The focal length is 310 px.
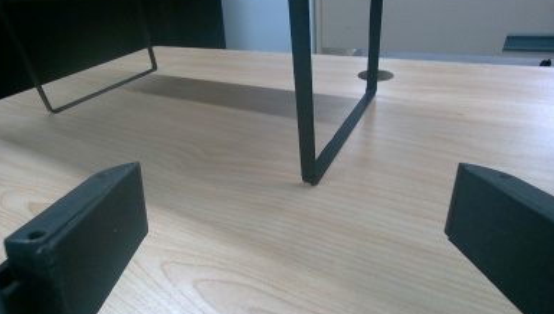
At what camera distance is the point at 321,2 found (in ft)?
4.777

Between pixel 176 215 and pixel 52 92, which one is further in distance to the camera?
pixel 52 92

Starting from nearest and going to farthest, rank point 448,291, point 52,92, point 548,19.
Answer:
point 448,291 → point 52,92 → point 548,19

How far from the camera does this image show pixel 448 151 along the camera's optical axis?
301 mm

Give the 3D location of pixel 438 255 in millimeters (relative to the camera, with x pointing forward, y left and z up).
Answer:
(203, -103, -63)

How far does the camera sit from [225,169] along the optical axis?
29.7cm

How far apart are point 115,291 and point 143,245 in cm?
3.7

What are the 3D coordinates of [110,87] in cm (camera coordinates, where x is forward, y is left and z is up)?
(51.4, 28.2, 11.8)

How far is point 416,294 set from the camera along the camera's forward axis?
182mm

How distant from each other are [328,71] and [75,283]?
0.499 meters

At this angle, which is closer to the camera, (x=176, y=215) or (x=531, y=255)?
(x=531, y=255)

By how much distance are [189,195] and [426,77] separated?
38.9 centimetres

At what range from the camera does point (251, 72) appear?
0.537m

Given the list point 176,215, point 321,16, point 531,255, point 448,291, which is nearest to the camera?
point 531,255

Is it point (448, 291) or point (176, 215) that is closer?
point (448, 291)

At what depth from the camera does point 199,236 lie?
22.6 cm

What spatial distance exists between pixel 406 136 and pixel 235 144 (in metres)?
0.180

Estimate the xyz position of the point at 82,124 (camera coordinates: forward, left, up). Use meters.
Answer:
(0.402, 0.257, 0.043)

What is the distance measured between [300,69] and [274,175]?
0.344 feet

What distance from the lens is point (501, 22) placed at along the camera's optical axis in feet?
3.773

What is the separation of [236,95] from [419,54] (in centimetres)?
117.4

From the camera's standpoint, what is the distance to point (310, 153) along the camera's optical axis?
257mm

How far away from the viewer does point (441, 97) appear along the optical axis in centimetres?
40.6
